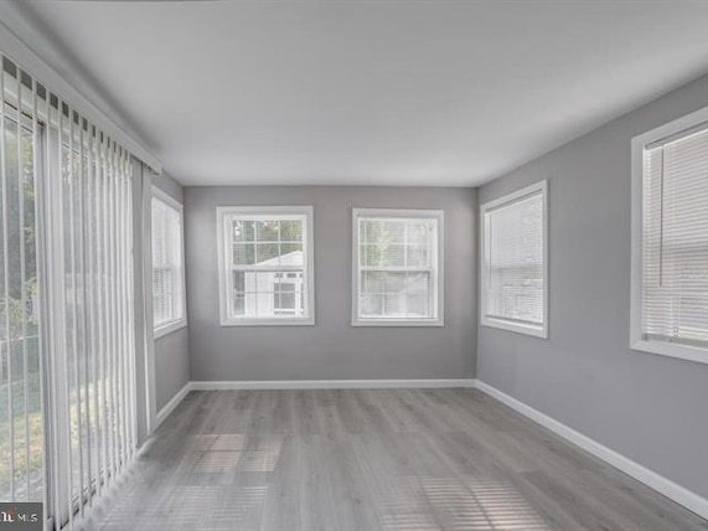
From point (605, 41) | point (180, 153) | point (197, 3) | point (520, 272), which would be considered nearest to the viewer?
point (197, 3)

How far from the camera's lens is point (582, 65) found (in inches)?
82.1

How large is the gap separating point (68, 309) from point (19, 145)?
0.85 m

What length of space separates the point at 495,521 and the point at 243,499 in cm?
147

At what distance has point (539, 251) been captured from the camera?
12.5ft

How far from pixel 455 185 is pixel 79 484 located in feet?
14.6

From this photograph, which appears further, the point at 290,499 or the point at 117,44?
the point at 290,499

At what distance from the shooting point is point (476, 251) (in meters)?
4.96

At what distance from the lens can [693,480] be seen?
2275 millimetres

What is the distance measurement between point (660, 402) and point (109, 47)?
12.0 feet

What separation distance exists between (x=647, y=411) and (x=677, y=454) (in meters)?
0.28

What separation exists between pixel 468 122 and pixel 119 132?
2.39 metres

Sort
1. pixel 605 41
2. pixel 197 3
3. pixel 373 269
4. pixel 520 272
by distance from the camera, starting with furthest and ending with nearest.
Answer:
1. pixel 373 269
2. pixel 520 272
3. pixel 605 41
4. pixel 197 3

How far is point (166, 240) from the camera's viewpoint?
13.8ft

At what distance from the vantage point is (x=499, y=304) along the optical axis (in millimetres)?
4515

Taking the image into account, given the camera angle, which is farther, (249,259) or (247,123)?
(249,259)

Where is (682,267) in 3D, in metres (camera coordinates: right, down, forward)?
(1.99, 0.01, 2.40)

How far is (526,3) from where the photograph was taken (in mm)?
1600

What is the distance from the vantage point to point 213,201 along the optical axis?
4.72 m

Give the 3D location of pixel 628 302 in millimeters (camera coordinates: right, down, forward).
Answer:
(1895, 253, 2742)

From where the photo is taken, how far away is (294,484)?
258cm

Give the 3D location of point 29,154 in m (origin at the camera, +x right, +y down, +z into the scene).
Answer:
(-1.57, -0.54, 1.91)

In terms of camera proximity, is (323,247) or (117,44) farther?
(323,247)
